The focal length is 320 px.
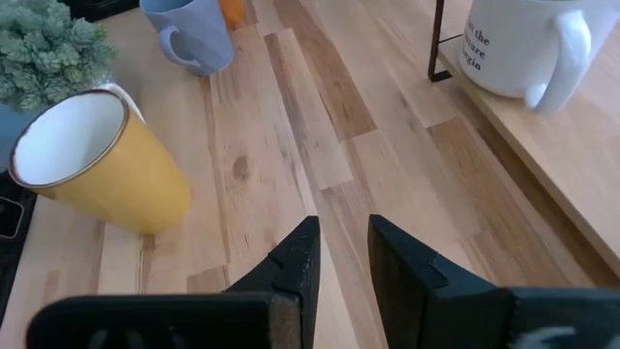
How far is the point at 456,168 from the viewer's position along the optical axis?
29.5cm

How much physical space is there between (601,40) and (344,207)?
227 millimetres

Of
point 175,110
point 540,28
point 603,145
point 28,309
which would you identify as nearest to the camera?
point 540,28

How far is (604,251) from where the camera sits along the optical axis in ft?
0.662

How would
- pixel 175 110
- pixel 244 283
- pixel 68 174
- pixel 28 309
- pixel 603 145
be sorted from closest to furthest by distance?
pixel 244 283, pixel 603 145, pixel 68 174, pixel 28 309, pixel 175 110

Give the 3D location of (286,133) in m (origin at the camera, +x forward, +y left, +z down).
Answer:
(0.355, 0.034, -0.047)

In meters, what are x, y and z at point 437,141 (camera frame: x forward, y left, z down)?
(0.314, -0.122, -0.034)

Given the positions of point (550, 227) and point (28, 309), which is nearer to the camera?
point (550, 227)

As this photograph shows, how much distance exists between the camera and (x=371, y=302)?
24.7cm

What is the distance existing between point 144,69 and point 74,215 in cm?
23.9

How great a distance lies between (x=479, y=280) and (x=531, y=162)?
22.6cm

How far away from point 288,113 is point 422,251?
0.312 m

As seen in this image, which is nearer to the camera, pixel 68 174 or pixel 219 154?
pixel 68 174

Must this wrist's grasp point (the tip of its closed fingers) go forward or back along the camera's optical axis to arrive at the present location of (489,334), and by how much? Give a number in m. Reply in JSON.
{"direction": "back", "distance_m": 0.067}

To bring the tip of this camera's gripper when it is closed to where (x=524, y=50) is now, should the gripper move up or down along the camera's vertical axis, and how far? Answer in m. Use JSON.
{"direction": "up", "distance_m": 0.108}

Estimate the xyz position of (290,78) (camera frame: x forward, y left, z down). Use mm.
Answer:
(401, 33, -124)

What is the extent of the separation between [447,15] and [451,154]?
0.224 meters

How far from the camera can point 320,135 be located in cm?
34.4

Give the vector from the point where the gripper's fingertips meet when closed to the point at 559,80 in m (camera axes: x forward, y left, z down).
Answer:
(0.087, -0.144, -0.078)

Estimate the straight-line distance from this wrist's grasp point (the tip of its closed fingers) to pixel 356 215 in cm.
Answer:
18.1

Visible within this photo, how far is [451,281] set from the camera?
0.062m

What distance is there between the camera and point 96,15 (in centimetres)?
57.7

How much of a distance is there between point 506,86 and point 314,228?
0.240 meters

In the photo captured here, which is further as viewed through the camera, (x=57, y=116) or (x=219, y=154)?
(x=219, y=154)

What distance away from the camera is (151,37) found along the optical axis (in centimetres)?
51.4

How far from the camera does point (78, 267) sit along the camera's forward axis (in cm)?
31.0

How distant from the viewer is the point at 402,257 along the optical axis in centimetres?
7.3
